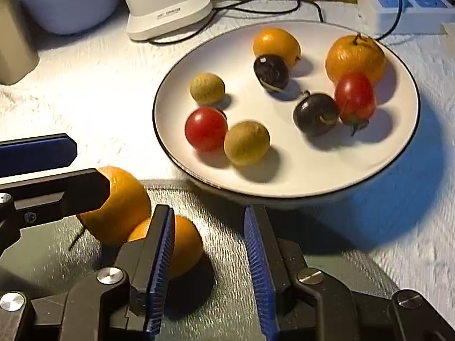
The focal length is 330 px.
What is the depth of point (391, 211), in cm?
16.0
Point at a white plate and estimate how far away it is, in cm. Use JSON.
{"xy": [301, 172], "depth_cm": 18.7}
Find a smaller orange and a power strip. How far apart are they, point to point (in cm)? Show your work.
Smaller orange: at (271, 41), depth ≈ 24.4 cm
Power strip: at (426, 12), depth ≈ 25.7 cm
Gap in the image plane ≈ 17.0 cm
Depth gap = 25.7 - 24.4 = 1.3 cm
Total distance = √(gap in the image plane² + depth gap²) = √(17.0² + 1.3²) = 17.0 cm
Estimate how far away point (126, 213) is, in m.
0.155
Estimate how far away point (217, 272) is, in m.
0.156
